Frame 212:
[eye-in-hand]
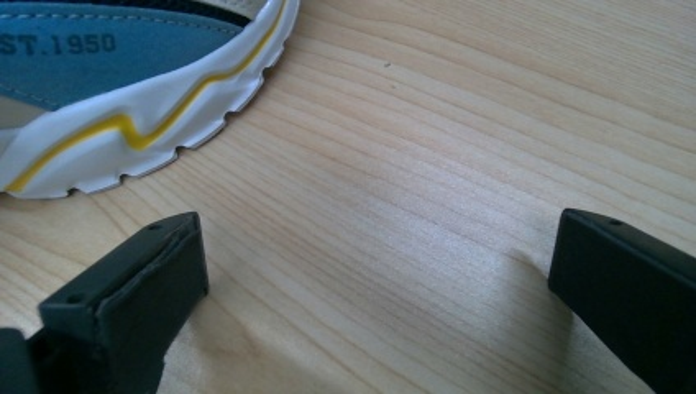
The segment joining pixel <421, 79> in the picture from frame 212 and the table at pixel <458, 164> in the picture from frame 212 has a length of 3.8 centimeters.
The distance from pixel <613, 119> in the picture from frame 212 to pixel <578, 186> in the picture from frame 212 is 3.3 centimeters.
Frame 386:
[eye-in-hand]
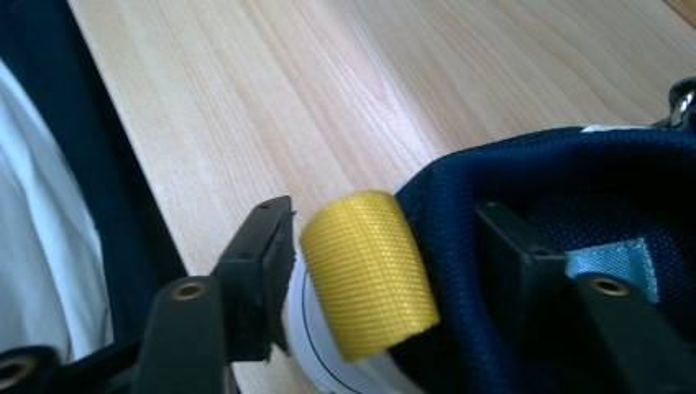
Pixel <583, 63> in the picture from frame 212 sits 13.4 centimeters from the camera.
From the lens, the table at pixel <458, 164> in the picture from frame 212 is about 11.4 centimeters away.
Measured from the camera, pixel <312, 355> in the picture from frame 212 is 8.9 centimeters away.
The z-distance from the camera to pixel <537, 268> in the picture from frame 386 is 6.6 centimeters.
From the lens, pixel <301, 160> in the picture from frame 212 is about 11.5 centimeters away.
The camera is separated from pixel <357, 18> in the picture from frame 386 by 20.5 centimeters.
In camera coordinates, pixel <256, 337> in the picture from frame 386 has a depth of 7.2 centimeters.
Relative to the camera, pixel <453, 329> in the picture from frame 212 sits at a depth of 9.2 centimeters.
